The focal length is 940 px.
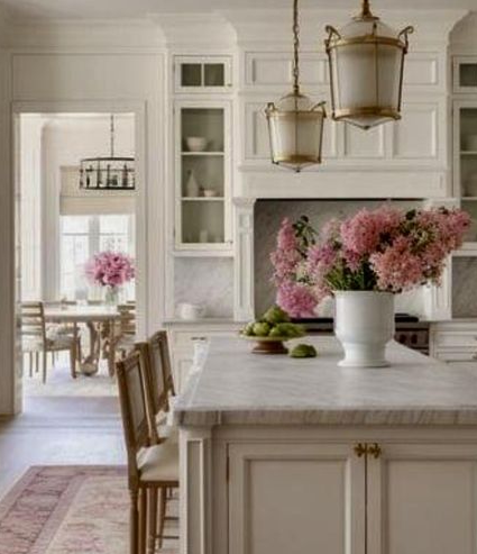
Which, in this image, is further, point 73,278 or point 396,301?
point 73,278

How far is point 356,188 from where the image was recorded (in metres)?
6.91

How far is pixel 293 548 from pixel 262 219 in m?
4.78

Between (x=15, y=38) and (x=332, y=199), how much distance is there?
2.81 meters

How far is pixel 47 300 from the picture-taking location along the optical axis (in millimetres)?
12472

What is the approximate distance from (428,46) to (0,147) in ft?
11.1

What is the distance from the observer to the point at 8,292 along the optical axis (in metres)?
7.49

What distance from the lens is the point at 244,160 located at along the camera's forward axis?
272 inches

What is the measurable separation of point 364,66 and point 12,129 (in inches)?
182

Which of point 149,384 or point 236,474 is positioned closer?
point 236,474

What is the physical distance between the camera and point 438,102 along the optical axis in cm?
691

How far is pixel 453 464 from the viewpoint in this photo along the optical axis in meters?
2.78

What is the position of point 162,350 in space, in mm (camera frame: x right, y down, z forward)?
(-386, 370, 4792)

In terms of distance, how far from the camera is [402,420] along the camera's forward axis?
2.74 metres

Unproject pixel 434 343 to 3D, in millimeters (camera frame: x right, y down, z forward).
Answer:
(1404, 474, 6704)

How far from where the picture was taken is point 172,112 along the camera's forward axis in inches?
283

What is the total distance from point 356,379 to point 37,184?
31.2 feet

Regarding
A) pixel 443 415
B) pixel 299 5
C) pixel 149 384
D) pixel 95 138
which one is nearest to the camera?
pixel 443 415

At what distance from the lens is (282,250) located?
3.98m

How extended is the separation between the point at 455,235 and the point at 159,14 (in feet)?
14.6

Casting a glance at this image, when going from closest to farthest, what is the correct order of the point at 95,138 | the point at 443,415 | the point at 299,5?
the point at 443,415
the point at 299,5
the point at 95,138

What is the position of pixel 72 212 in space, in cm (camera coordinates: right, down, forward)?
(-218, -84, 1244)

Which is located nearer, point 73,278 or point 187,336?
point 187,336
